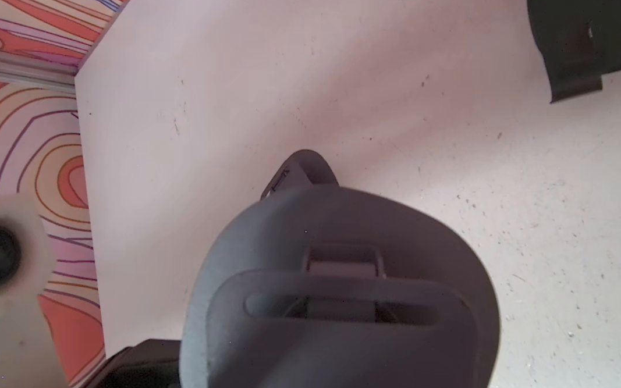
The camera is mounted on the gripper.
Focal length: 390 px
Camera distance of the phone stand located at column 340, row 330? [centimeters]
roughly 8.2 cm
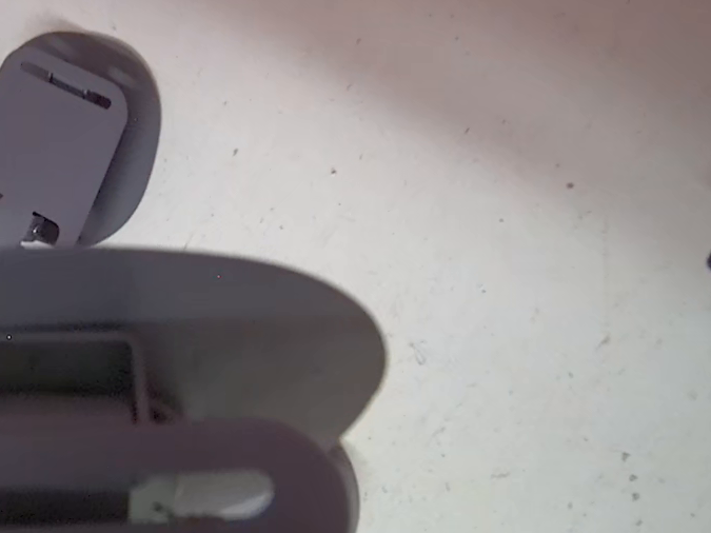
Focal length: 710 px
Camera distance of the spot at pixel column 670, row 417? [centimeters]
roughly 26.8 cm
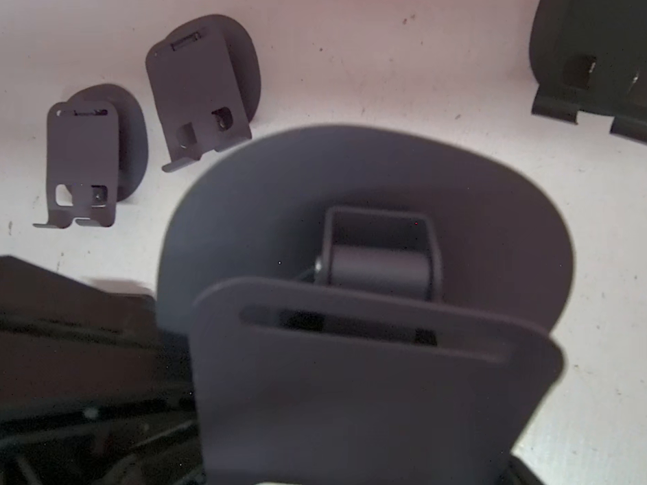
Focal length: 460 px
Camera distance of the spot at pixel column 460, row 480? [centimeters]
roughly 8.9 cm
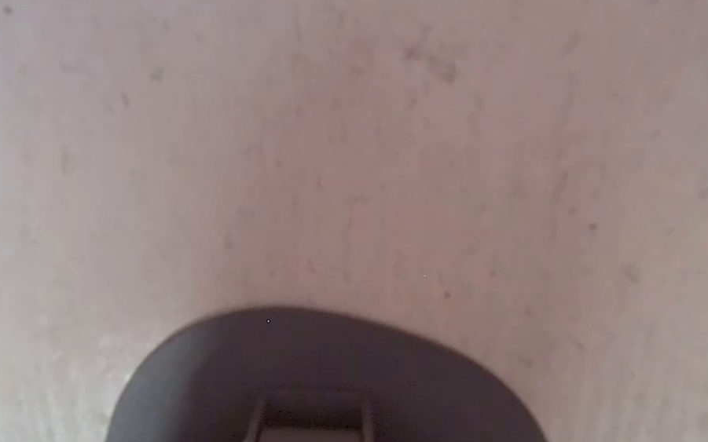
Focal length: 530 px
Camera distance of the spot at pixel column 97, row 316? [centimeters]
roughly 8.7 cm
